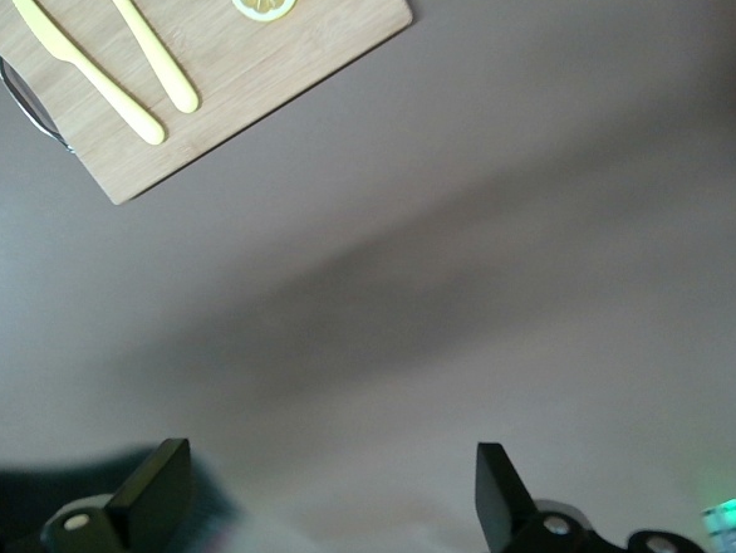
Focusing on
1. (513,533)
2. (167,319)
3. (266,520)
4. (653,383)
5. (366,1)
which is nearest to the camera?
(513,533)

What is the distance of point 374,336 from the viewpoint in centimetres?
52.1

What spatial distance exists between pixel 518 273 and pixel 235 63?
0.312 m

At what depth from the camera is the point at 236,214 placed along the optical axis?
48.0 cm

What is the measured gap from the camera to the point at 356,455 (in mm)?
613

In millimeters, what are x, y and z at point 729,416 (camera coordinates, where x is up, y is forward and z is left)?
(-145, 498, -374)

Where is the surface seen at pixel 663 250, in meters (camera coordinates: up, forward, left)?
(0.023, 0.428, -0.263)

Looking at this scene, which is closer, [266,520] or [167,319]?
[167,319]

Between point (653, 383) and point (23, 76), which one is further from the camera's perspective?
point (653, 383)

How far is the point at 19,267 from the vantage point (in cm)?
55.9

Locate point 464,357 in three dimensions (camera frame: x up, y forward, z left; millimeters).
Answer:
(-86, 515, -102)

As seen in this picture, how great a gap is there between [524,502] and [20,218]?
1.957ft

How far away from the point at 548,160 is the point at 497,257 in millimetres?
98

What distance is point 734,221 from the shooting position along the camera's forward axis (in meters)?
0.407

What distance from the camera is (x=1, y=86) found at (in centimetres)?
45.9

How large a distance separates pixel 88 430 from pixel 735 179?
0.805 metres

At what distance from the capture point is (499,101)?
393 mm

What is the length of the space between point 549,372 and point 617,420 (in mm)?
98

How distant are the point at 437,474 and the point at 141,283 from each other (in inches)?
16.55

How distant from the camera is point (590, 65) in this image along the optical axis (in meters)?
0.370

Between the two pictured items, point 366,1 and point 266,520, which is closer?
point 366,1

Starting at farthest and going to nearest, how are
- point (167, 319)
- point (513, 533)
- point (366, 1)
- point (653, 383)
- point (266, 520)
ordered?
point (266, 520), point (167, 319), point (653, 383), point (366, 1), point (513, 533)

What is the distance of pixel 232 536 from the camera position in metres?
0.740
